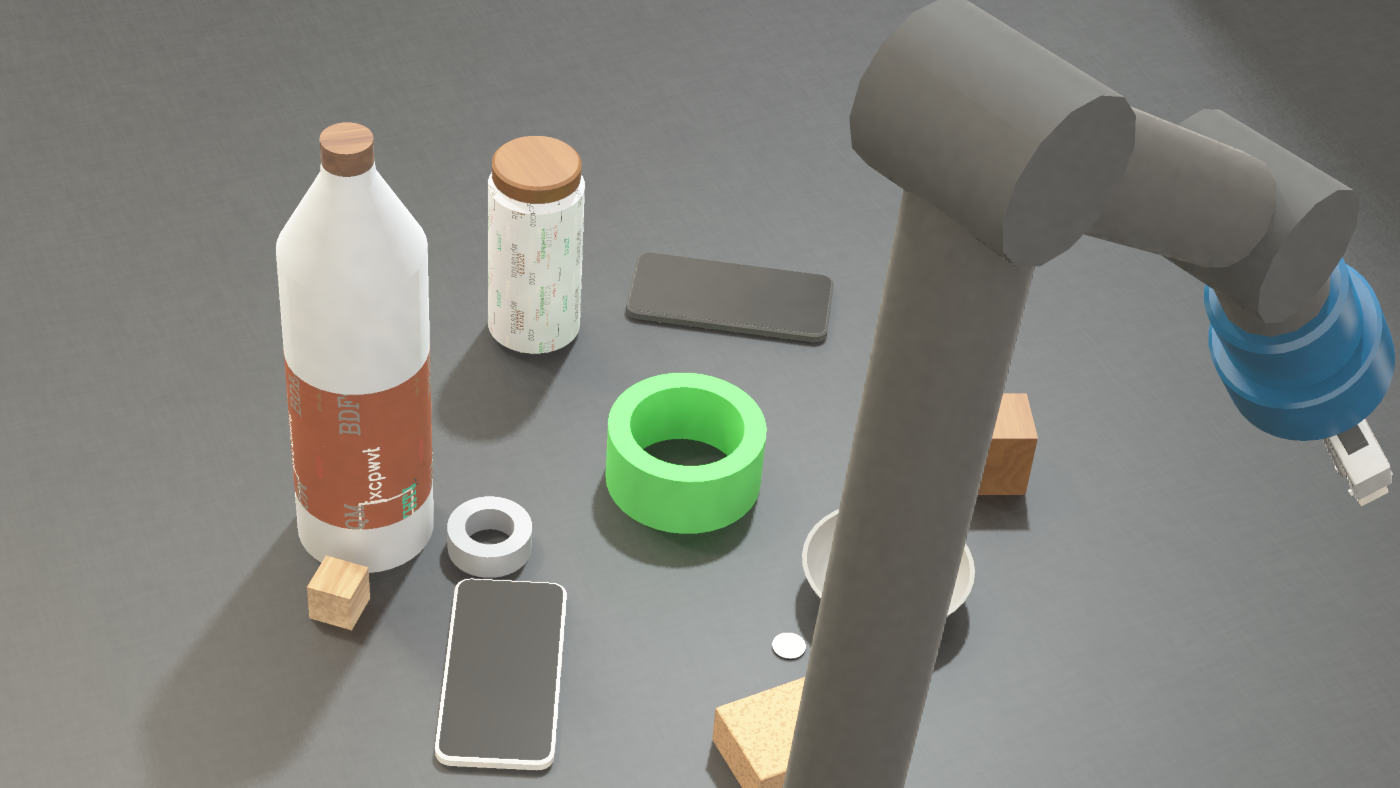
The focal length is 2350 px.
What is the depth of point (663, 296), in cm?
170.7
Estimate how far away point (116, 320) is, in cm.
166.4
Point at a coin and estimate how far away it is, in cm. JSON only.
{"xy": [788, 646], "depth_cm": 147.4}
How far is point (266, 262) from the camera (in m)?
1.721
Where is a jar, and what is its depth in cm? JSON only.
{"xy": [535, 244], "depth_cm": 159.0}
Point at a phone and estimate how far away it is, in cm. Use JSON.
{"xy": [502, 675], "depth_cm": 143.4}
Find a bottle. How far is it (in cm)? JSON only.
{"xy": [357, 361], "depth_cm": 137.8}
